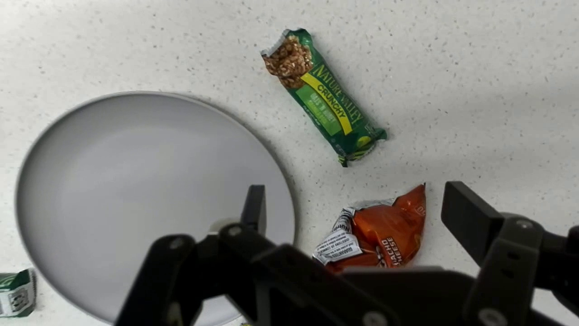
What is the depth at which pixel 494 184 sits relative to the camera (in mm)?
352

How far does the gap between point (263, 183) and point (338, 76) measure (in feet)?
0.414

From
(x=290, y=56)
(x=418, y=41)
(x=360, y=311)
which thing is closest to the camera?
(x=360, y=311)

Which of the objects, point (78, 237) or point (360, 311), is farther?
point (78, 237)

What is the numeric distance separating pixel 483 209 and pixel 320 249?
7.75 inches

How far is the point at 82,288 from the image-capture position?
1.145 feet

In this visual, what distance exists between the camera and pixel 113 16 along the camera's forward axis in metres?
0.280

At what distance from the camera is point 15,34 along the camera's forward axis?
10.99 inches

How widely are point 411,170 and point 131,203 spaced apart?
0.286 meters

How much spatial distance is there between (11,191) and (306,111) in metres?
0.296

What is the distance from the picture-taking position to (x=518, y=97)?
0.324m

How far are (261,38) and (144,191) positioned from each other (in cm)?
18.7

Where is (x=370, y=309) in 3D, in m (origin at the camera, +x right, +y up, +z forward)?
(0.017, -0.032, 0.071)

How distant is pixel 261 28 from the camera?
0.290 meters

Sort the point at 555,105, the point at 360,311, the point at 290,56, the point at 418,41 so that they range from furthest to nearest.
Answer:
the point at 555,105 > the point at 418,41 > the point at 290,56 > the point at 360,311

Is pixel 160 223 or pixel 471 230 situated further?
pixel 160 223

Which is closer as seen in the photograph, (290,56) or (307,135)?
(290,56)

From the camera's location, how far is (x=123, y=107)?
0.295 m

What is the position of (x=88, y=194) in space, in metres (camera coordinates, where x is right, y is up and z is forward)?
(-0.200, -0.034, 0.324)

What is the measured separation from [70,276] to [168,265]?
0.331 m

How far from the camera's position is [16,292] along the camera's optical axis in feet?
1.104

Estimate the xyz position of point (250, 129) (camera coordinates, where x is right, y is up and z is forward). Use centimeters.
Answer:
(-4.1, 2.8, 31.8)

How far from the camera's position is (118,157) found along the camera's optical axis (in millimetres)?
315
